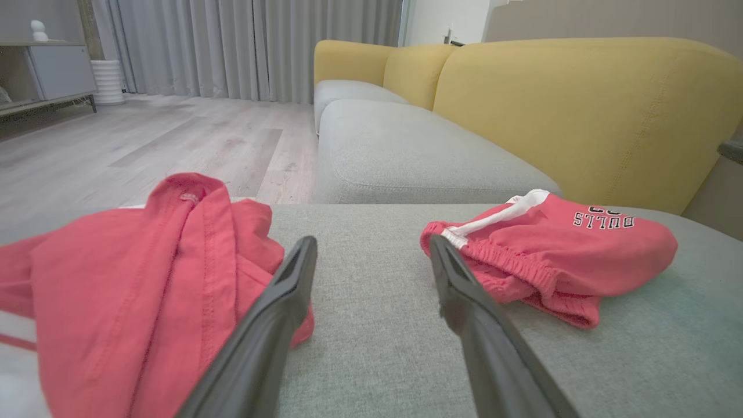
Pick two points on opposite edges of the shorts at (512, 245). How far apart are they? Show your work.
Real span ≈ 19.4 cm
Edges: (430, 222), (645, 282)
Span in pixels = √((645 - 430)² + (282 - 222)²) = 223 px
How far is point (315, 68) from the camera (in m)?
2.515
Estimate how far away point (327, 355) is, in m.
0.173
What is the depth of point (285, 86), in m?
3.178
